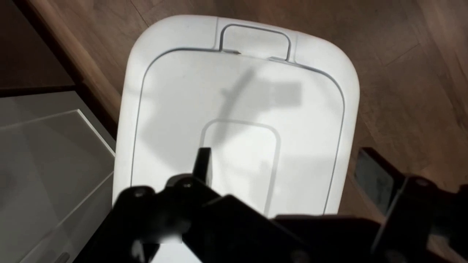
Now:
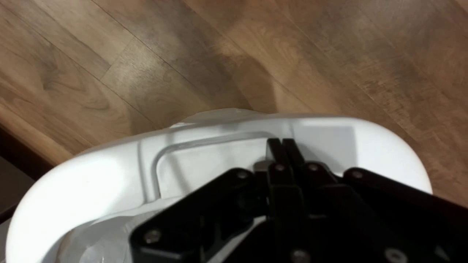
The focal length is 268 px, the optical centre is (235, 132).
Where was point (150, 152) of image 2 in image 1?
[222, 24]
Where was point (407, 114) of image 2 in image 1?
[375, 118]
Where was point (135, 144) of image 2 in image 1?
[216, 17]
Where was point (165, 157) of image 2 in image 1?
[229, 28]
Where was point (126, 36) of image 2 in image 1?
out of view
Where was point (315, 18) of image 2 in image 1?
[326, 19]
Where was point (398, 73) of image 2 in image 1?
[377, 83]
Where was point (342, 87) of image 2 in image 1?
hidden
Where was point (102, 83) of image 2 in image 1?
[142, 18]
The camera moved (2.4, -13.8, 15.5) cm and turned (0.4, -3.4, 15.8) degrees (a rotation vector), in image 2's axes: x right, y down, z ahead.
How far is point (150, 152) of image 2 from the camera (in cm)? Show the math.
Same point in image 1: (222, 24)
Lens distortion: small
With the camera's turn undone = (222, 24) rotated by (-0.4, 3.4, -15.8) degrees = (209, 32)
Disparity in y = 32 − 152 = -120 px
Pixels from centre = 32 − 132 = -100 px
Depth = (focal length × move down − pixels from centre × move ahead) / disparity = (268 × (-13.8) − (-100) × 15.5) / (-120) = (-3698.4 − (-1550)) / (-120) = -2148.4 / (-120) = 17.9 cm
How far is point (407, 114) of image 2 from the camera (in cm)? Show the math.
Same point in image 1: (375, 118)
Lens distortion: small
With the camera's turn undone = (375, 118) rotated by (-0.4, 3.4, -15.8) degrees = (386, 78)
Disparity in y = 78 − 114 = -36 px
Pixels from centre = 78 − 132 = -54 px
Depth = (focal length × move down − pixels from centre × move ahead) / disparity = (268 × (-13.8) − (-54) × 15.5) / (-36) = (-3698.4 − (-837)) / (-36) = -2861.4 / (-36) = 79.5 cm
